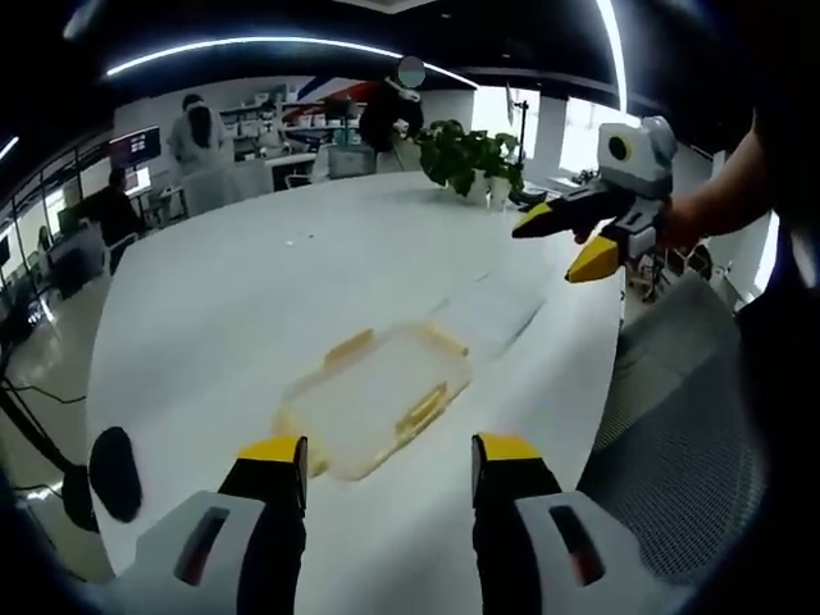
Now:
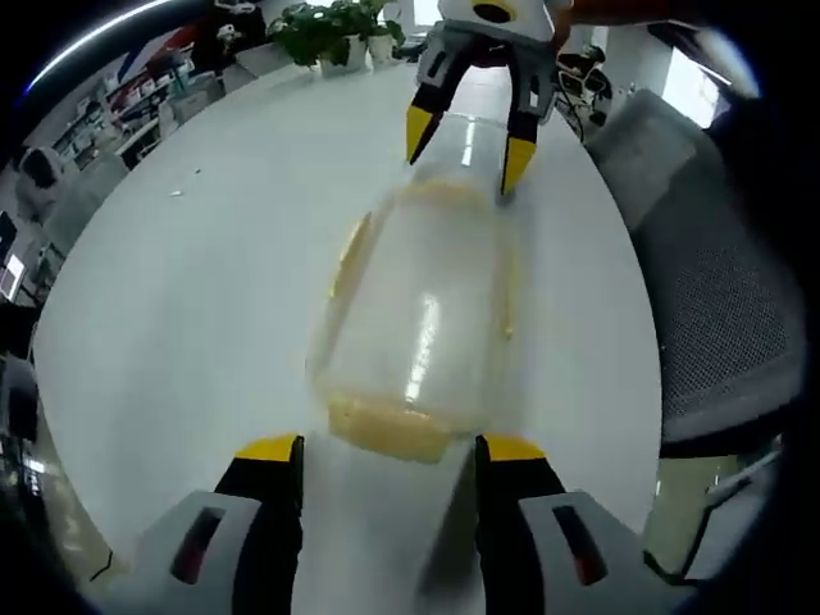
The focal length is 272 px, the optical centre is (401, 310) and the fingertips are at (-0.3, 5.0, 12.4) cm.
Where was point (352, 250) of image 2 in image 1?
[350, 346]
